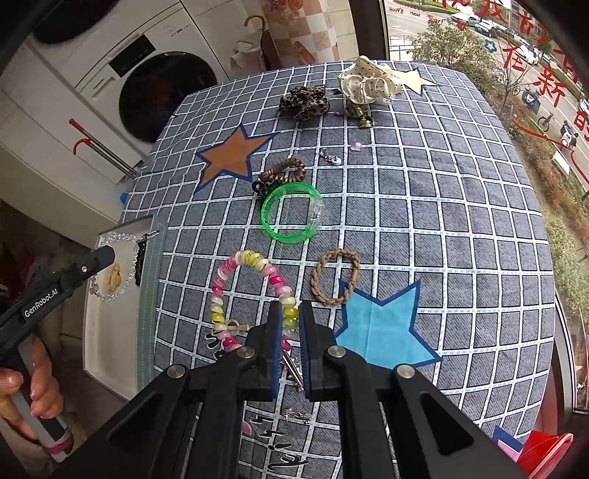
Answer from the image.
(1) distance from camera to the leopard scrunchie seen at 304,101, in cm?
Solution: 30.4 cm
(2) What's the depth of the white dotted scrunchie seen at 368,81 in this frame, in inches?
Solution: 9.6 in
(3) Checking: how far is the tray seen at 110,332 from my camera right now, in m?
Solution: 0.303 m
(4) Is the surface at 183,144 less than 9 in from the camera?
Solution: nope
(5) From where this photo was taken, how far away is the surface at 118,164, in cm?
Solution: 78.1 cm
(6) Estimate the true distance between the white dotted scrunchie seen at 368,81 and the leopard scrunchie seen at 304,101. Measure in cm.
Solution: 10.9 cm
